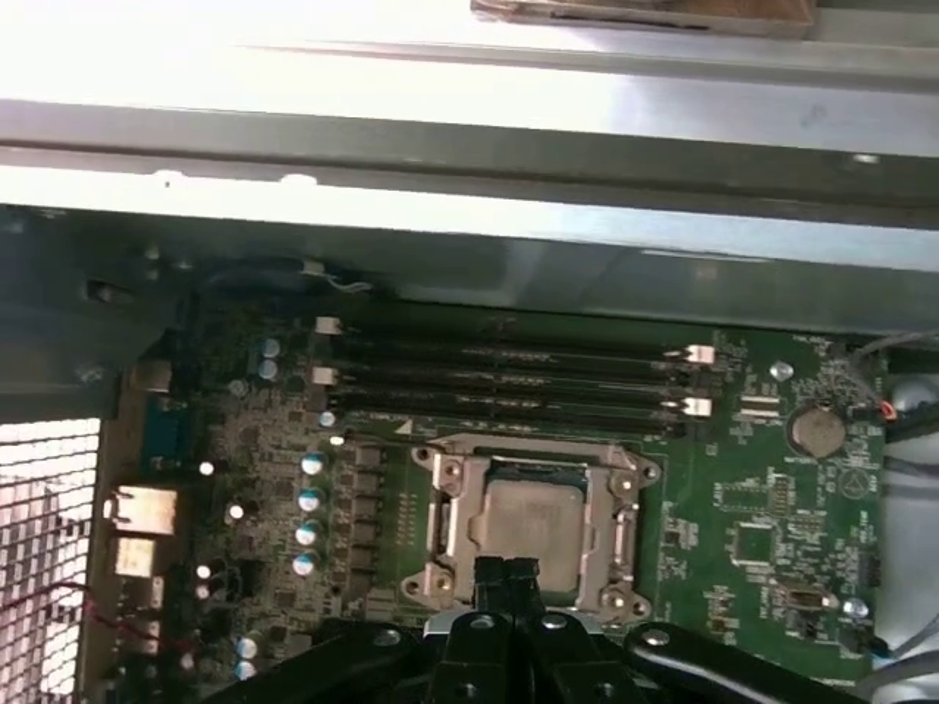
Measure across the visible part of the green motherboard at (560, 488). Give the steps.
Real size ≈ 27.6 cm
Opposite edges: (216, 475), (877, 500)
Size in the image = √((877 - 216)² + (500 - 475)²) = 661 px
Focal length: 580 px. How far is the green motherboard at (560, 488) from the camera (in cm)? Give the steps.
Distance from the camera = focal length × real size / size in the image = 580 × 27.6 / 661 = 24.2 cm
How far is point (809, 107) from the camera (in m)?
0.27
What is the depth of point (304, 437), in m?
0.25
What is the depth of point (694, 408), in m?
0.22
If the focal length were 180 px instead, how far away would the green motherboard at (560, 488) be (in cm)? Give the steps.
Distance from the camera = focal length × real size / size in the image = 180 × 27.6 / 661 = 7.5 cm
